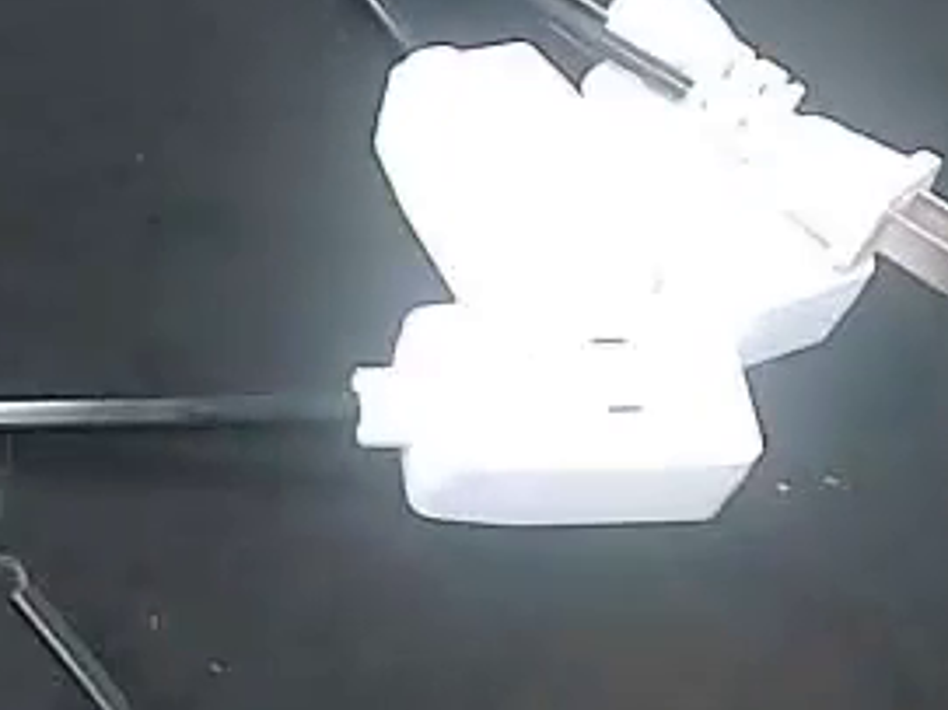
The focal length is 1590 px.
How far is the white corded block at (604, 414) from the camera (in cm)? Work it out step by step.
Actual size ≈ 5.6 cm
Edges: (362, 414), (753, 414)
Size in pixels = 753 - 362 = 391 px
Depth = focal length * actual size / size in pixels = 1590 * 5.6 / 391 = 22.8 cm
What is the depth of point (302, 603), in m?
0.22
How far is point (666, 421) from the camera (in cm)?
22.6
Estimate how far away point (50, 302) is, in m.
0.24
